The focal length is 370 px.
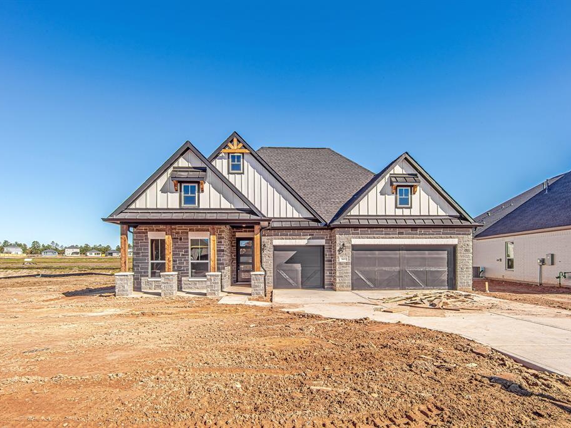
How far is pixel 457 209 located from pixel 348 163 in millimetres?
7605

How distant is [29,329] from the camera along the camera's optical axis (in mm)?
9596

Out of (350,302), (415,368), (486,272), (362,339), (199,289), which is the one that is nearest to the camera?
(415,368)

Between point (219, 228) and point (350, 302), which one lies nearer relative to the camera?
point (350, 302)

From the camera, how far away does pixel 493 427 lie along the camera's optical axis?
163 inches

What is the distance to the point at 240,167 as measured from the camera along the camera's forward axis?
18.9 m

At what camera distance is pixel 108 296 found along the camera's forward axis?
51.1 feet

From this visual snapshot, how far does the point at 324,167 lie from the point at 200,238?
9541 mm

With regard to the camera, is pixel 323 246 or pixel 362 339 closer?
pixel 362 339

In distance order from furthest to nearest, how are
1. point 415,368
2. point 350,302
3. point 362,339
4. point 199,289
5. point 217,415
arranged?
point 199,289 → point 350,302 → point 362,339 → point 415,368 → point 217,415

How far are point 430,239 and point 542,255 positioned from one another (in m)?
8.21

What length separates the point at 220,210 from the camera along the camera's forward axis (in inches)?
658

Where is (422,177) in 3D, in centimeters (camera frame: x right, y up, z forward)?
(687, 182, 1842)

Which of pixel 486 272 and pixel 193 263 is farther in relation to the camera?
pixel 486 272

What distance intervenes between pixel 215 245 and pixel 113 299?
4.46 metres

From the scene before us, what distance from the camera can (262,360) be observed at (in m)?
6.70

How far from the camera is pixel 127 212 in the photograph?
16295 mm

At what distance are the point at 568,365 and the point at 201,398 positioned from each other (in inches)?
238

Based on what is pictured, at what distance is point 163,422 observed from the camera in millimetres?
4406

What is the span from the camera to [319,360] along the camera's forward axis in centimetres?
666

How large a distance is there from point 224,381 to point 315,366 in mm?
1574

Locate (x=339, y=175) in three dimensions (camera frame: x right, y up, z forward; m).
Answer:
(3.30, 2.34, 22.64)

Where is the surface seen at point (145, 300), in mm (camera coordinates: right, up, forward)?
(-5447, -3360, 14570)
